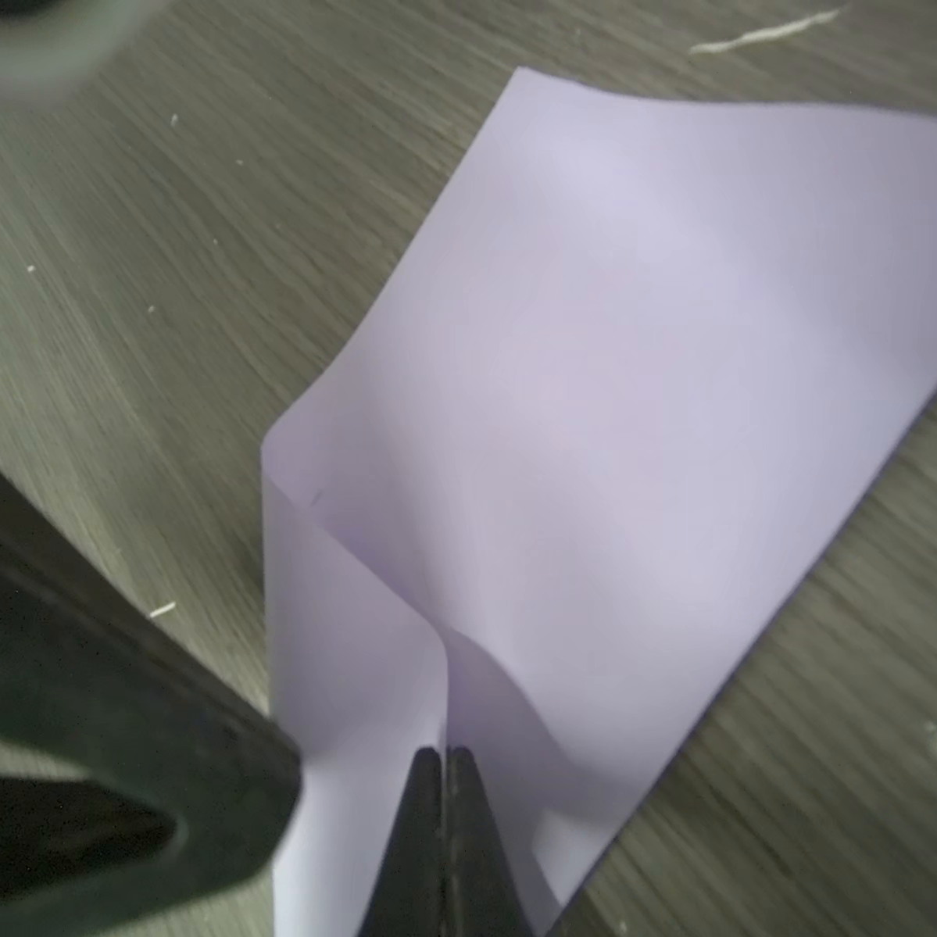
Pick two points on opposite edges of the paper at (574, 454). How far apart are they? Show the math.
Physical size ≈ 17.3 cm
Opposite edges: (275, 891), (814, 105)
Size in the image = √((814 − 275)² + (891 − 105)²) = 953 px
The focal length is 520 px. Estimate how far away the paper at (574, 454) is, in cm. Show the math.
Distance from the camera = focal length × physical size ÷ size in the image = 520 × 17.3 ÷ 953 = 9.4 cm
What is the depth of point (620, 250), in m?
0.098
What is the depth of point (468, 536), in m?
0.102
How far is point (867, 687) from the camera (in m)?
0.076
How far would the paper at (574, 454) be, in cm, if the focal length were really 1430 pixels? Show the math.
Distance from the camera = focal length × physical size ÷ size in the image = 1430 × 17.3 ÷ 953 = 26.0 cm
